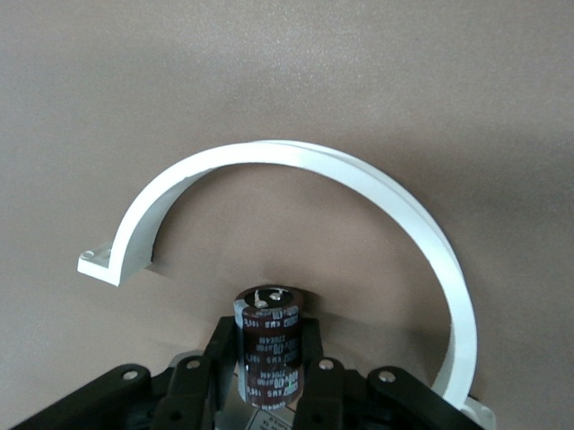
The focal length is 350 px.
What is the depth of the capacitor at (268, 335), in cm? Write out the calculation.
True size ≈ 5.4 cm
Opposite edges: (268, 285), (269, 410)
Size in pixels = √((269 - 268)² + (410 - 285)²) = 125 px
Depth = focal length · true size / size in pixels = 350 · 5.4 / 125 = 15.1 cm
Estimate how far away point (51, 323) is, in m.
0.225
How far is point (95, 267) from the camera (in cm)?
16.3
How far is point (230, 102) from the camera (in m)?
0.148
